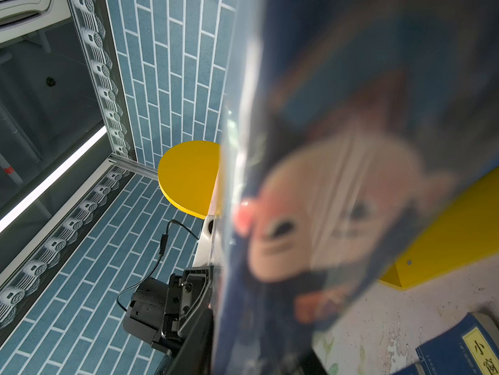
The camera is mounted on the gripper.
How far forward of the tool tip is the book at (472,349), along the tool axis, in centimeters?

9.9 centimeters

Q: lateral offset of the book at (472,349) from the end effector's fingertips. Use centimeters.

30.5 centimeters right

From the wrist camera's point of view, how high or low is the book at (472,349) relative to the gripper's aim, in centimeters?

20.6 centimeters down

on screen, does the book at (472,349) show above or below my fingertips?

below

